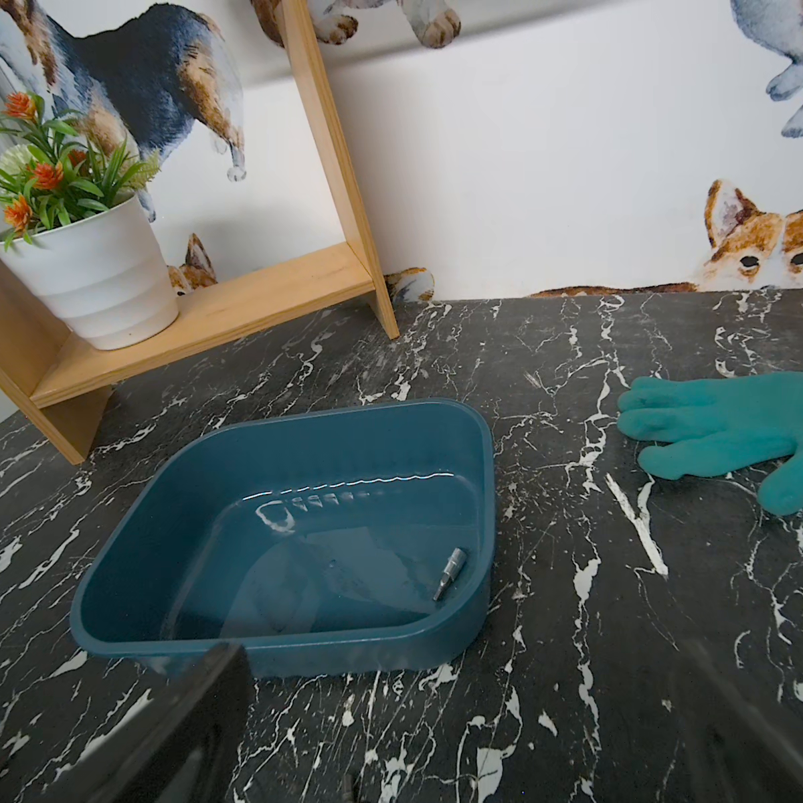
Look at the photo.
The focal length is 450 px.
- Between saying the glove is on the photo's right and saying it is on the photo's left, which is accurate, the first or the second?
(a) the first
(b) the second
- (a) the first
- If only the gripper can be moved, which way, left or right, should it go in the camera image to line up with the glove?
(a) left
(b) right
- (b) right
